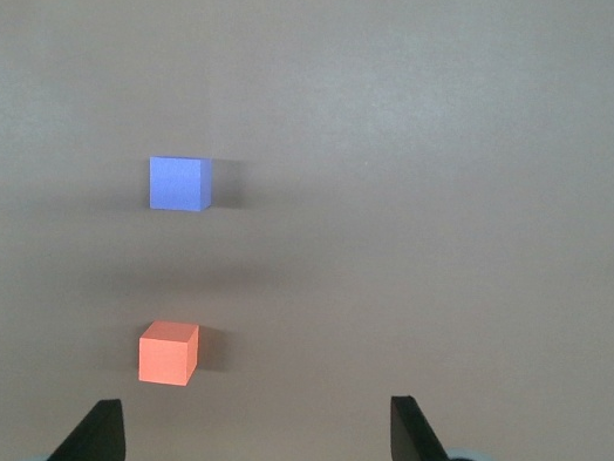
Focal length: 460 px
axial distance tip to the blue block seen at (179, 180) (centimetres): 37
the orange block seen at (169, 344) lateral side relative to the gripper: left
planar end effector move to the blue block seen at (179, 180) (centimetres; use signs: + is right and down): -11, -9
the orange block seen at (169, 344) depth estimate (centimetres): 57
